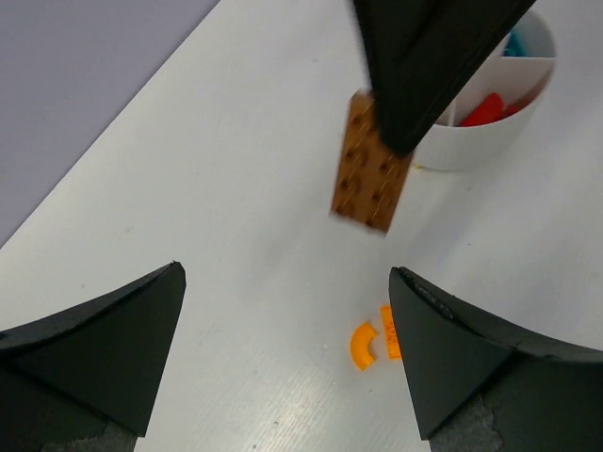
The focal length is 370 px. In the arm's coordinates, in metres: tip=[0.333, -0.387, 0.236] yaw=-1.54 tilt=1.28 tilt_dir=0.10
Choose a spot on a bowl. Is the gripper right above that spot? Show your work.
Bowl: at (490, 141)
Going straight down, the gripper lands at: (347, 333)
Offset right in the picture: about 0.137 m
Offset up in the picture: about 0.153 m
Picture right, in the arm's axes = (cos(yaw), sin(yaw)) = (cos(-1.54), sin(-1.54)) = (0.031, -1.000)
Picture up, in the arm's axes = (-sin(yaw), cos(yaw)) = (1.000, 0.031)
Move = offset right * picture right + offset up * picture up = 0.137 * (0.031, -1.000) + 0.153 * (1.000, 0.031) = (0.157, -0.132) m
Target = tip + move = (0.333, -0.387) + (0.157, -0.132) = (0.490, -0.519) m
Length of the move = sqrt(0.157^2 + (-0.132)^2) = 0.205 m
Lined up (within 0.02 m)? 0.205 >= 0.02, so no
